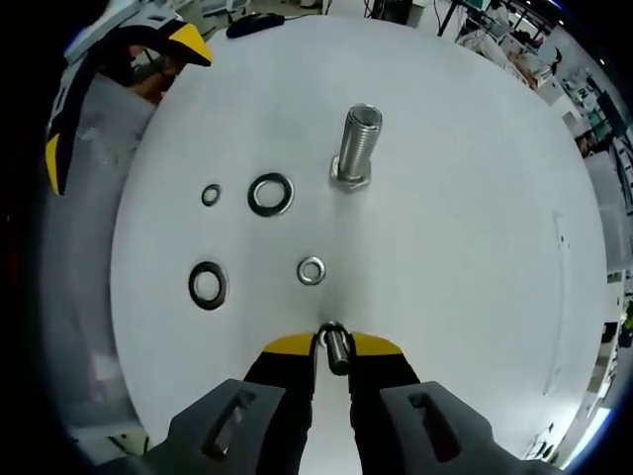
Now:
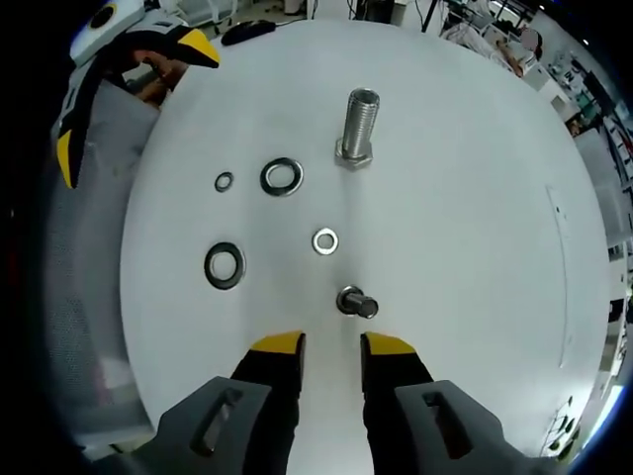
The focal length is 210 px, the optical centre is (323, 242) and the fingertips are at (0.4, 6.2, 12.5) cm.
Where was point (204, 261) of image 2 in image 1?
[188, 279]
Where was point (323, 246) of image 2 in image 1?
[309, 275]
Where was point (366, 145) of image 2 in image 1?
[365, 165]
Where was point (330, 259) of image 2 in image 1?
[316, 289]
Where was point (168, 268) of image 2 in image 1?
[155, 281]
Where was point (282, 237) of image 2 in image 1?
[267, 262]
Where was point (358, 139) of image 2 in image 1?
[356, 161]
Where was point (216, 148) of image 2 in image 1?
[205, 156]
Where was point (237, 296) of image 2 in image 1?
[222, 317]
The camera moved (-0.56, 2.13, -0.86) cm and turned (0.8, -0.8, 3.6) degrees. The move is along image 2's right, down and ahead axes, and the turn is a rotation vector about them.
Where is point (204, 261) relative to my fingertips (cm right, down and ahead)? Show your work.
Match in image 1: (188, 279)
Lens distortion: too large to triangulate
Depth by eye ≈ 14.5 cm
Right of the camera ≈ -9.4 cm
Down from the camera ≈ 1.5 cm
Offset = (right, down, depth) - fingertips = (-9.4, 1.5, 14.5) - (0.4, 6.2, 12.5) = (-9.8, -4.7, 2.0) cm
Is that point where the fingertips would close? no
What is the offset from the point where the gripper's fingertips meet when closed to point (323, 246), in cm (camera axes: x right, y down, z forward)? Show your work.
Match in image 1: (309, 275)
Lens distortion: small
Without the rotation = (309, 275) rotated by (-0.8, 0.8, -3.6) degrees = (314, 279)
Parallax in y = 279 - 246 = 33 px
Pixels from centre = 279 - 242 = 37 px
Depth = (focal length × move down - pixels from centre × move ahead) / parallax = (210 × 2.13 - 37 × (-0.86)) / 33 = (447.3 - (-31.82)) / 33 = 479.12 / 33 = 14.5 cm
Right of the camera = (x - centre x) × depth / focal length = (323 - 323) × 14.5 / 210 = 0.0 cm
Down from the camera = (y - centre y) × depth / focal length = (246 - 242) × 14.5 / 210 = 0.3 cm
Offset = (right, down, depth) - fingertips = (0.0, 0.3, 14.5) - (0.4, 6.2, 12.5) = (-0.4, -5.9, 2.0) cm
Is that point where the fingertips would close? no
